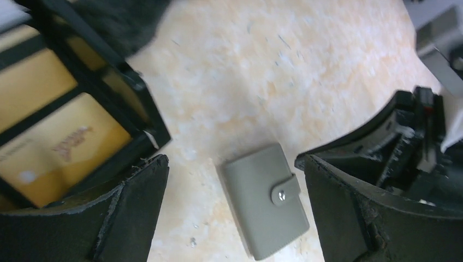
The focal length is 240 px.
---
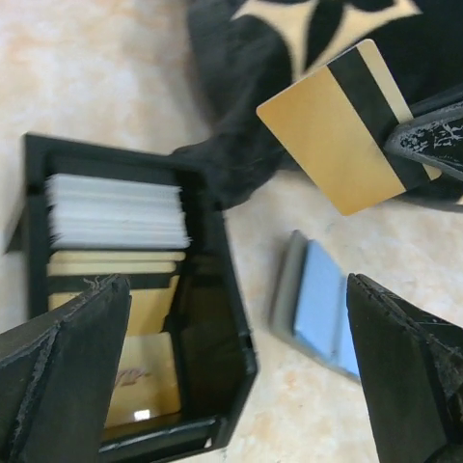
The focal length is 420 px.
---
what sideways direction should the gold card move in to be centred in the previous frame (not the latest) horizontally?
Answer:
right
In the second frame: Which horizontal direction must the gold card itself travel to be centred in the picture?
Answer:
left
